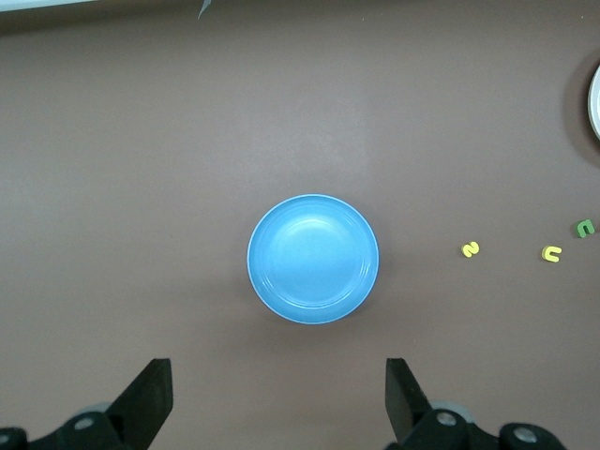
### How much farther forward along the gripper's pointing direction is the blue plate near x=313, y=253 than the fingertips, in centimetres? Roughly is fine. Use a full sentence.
Along the tool axis, the blue plate sits beyond the tool tip by 40 centimeters.

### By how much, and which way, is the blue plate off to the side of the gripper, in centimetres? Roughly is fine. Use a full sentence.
The lateral shift required before the jaws line up with the blue plate is 3 centimeters right.

